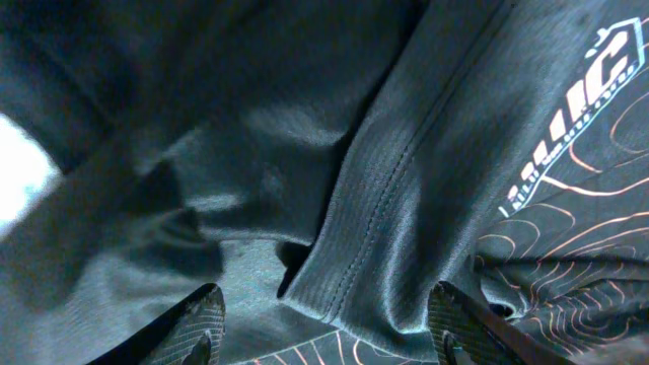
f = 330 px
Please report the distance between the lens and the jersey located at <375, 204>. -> 9.9 cm.
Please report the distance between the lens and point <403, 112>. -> 8.9 cm.
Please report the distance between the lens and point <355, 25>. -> 7.6 cm.
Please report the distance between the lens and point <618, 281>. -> 22.1 cm.
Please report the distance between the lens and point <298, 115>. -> 8.3 cm.
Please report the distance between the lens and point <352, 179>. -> 9.6 cm.
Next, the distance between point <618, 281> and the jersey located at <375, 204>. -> 22.8 cm.
